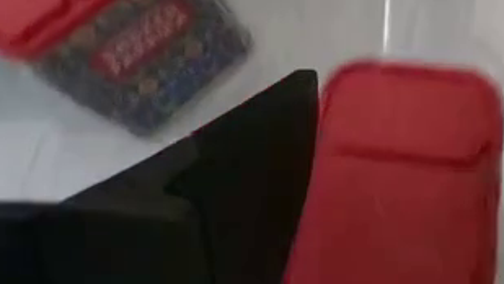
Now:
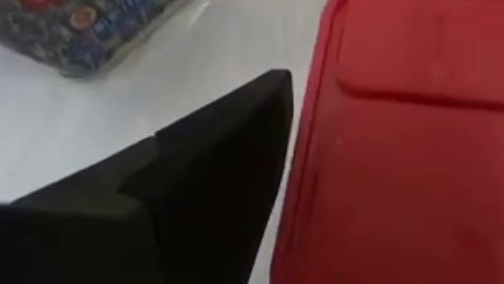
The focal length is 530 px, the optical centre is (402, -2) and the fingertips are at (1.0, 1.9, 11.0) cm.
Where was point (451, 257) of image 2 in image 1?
[404, 276]
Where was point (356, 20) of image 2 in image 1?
[345, 96]
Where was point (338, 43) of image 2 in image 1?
[332, 112]
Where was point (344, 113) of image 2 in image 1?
[334, 166]
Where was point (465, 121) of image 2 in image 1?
[420, 173]
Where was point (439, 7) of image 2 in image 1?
[408, 86]
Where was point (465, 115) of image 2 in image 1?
[422, 170]
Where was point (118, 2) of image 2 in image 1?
[175, 74]
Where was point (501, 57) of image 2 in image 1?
[452, 124]
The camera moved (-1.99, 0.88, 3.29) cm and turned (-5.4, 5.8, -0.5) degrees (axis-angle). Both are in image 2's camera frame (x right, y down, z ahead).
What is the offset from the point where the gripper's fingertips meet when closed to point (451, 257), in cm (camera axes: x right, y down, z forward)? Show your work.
Same point in image 1: (404, 276)
Lens distortion: small
Corrected for the turn = (404, 276) rotated by (5.4, -5.8, 0.5) degrees = (349, 216)
Disparity in x = 349 - 451 = -102 px
Pixels from centre = 349 - 402 = -53 px
Depth = (focal length * move right - pixels from centre * move ahead) / disparity = (530 * (-1.99) - (-53) * 3.29) / (-102) = (-1054.7 - (-174.37)) / (-102) = -880.33 / (-102) = 8.6 cm
Right of the camera = (x - centre x) * depth / focal length = (451 - 402) * 8.6 / 530 = 0.8 cm
Down from the camera = (y - centre y) * depth / focal length = (257 - (-2)) * 8.6 / 530 = 4.2 cm
From the fingertips = (right, down, depth) - fingertips = (0.8, 4.2, 8.6) - (1.0, 1.9, 11.0) = (-0.2, 2.3, -2.4) cm
Between the fingers? maybe
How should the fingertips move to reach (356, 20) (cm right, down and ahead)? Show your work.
Same point in image 1: (345, 96)
Lens distortion: small
Corrected for the turn = (345, 96) rotated by (5.4, -5.8, 0.5) degrees = (290, 45)
Disparity in x = 290 - 356 = -66 px
Pixels from centre = 290 - 402 = -112 px
Depth = (focal length * move right - pixels from centre * move ahead) / disparity = (530 * (-1.99) - (-112) * 3.29) / (-66) = (-1054.7 - (-368.48)) / (-66) = -686.22 / (-66) = 10.4 cm
Right of the camera = (x - centre x) * depth / focal length = (356 - 402) * 10.4 / 530 = -0.9 cm
Down from the camera = (y - centre y) * depth / focal length = (20 - (-2)) * 10.4 / 530 = 0.4 cm
From the fingertips = (right, down, depth) - fingertips = (-0.9, 0.4, 10.4) - (1.0, 1.9, 11.0) = (-1.9, -1.5, -0.6) cm
Between the fingers? maybe
